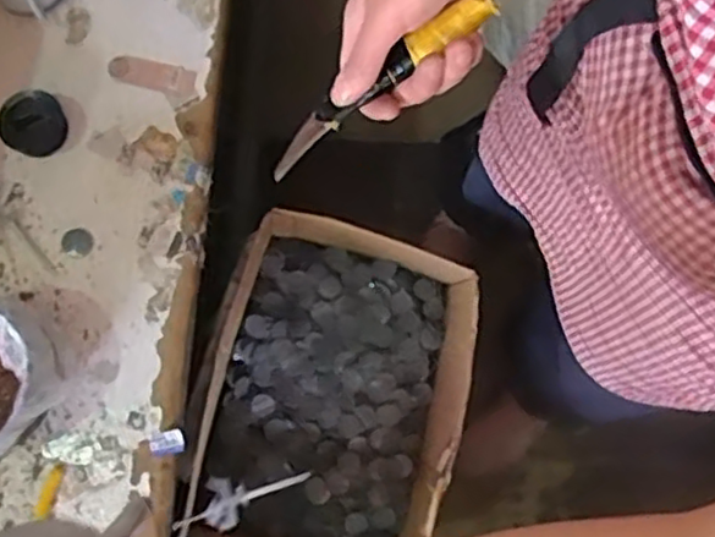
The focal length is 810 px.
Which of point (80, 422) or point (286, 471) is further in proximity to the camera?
point (286, 471)

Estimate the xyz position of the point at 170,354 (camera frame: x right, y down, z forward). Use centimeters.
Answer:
(-19.3, 8.8, 82.9)

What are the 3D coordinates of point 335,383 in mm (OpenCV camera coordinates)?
(-31, 158, 1111)

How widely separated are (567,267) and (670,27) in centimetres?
45.0

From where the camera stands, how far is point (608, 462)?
4.299 ft

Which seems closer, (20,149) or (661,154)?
(661,154)

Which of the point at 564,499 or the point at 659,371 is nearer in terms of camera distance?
the point at 659,371

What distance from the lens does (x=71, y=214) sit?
85.3cm

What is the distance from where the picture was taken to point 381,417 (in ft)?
3.595

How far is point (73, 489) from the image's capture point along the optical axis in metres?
0.795

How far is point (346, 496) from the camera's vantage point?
108.6 centimetres

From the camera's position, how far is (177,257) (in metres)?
0.849

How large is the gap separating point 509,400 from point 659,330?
57.4 centimetres

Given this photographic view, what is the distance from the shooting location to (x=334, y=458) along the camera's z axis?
109.0 centimetres

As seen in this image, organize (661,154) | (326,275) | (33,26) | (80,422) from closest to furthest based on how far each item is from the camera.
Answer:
(661,154) → (80,422) → (33,26) → (326,275)

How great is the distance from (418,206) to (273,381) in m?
0.489

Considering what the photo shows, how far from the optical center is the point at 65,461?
803mm

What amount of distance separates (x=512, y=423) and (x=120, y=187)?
0.730m

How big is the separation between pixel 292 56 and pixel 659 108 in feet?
3.869

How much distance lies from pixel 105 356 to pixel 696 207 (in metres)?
0.591

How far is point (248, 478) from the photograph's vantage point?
105.9cm

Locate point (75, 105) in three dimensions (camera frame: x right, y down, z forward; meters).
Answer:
(-0.309, -0.178, 0.875)

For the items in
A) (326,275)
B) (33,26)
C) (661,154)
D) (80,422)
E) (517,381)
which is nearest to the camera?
(661,154)
